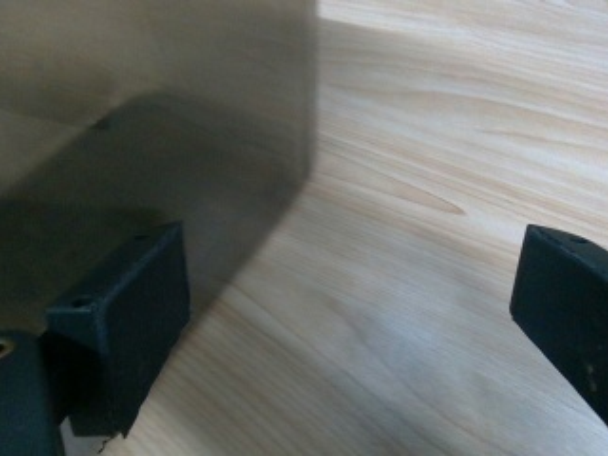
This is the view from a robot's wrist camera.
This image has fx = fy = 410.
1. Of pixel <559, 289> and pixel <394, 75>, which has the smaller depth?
pixel <559, 289>
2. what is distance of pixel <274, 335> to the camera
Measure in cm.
13.9
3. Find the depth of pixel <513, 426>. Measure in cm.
11.5
